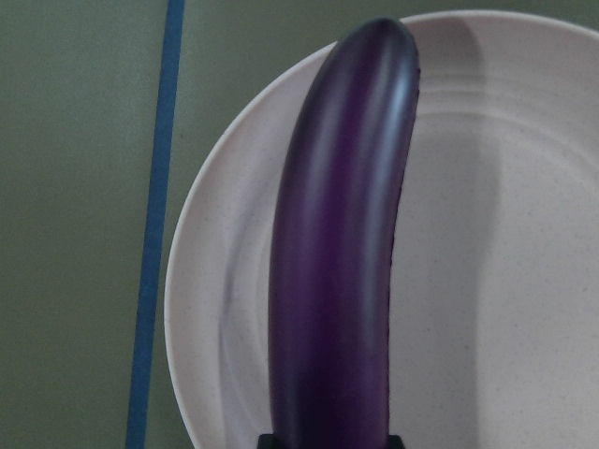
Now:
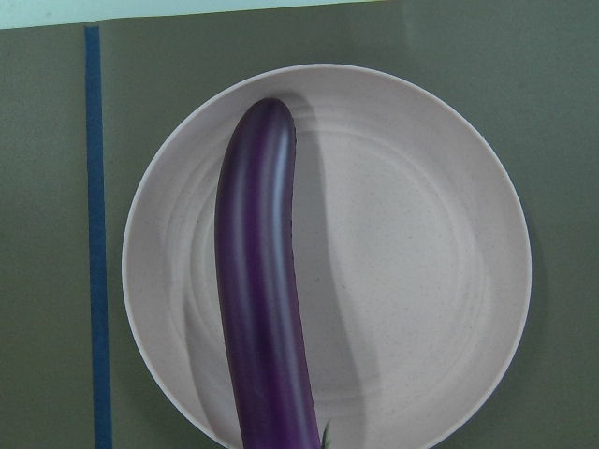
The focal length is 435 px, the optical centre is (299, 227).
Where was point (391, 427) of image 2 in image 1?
out of view
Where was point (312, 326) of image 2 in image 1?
[411, 394]
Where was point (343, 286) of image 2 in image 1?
[467, 345]
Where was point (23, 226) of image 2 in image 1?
[78, 204]
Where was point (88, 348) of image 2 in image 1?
[128, 361]
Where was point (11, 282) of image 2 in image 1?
[58, 268]
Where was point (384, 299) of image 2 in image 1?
[528, 376]
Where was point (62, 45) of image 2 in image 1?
out of view
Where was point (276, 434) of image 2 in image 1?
out of view
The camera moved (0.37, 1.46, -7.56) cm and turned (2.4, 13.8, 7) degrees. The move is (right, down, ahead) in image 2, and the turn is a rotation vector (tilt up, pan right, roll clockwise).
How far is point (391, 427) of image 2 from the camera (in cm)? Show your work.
In image 1: out of view, so can't triangulate
Estimated depth: about 24.5 cm
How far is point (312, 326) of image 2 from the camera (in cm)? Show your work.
In image 1: (411, 394)
Lens distortion: small
With the camera's turn undone = (411, 394) rotated by (-2.4, -13.8, -7) degrees = (325, 400)
Disparity in y = 400 - 326 = 74 px
Pixels from centre = 400 - 227 = 173 px
Depth = (focal length * move down - pixels from centre * move ahead) / disparity = (435 * 1.46 - 173 * (-7.56)) / 74 = (635.1 - (-1307.88)) / 74 = 1942.98 / 74 = 26.3 cm
